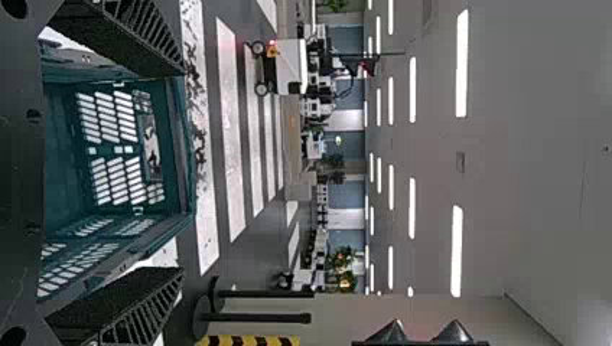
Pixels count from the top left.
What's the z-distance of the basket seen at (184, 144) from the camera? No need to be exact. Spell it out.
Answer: Forty-four centimetres
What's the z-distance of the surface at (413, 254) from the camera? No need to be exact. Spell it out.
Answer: Six hundred forty-five centimetres
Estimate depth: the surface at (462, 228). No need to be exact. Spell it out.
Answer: Three hundred ninety-six centimetres
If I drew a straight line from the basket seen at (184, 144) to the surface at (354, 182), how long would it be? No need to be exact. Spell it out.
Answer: One thousand three hundred ninety-one centimetres
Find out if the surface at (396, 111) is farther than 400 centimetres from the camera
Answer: Yes
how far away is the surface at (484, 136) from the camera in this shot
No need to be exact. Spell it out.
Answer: Three hundred thirty-five centimetres
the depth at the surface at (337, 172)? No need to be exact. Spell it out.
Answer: One thousand four hundred six centimetres
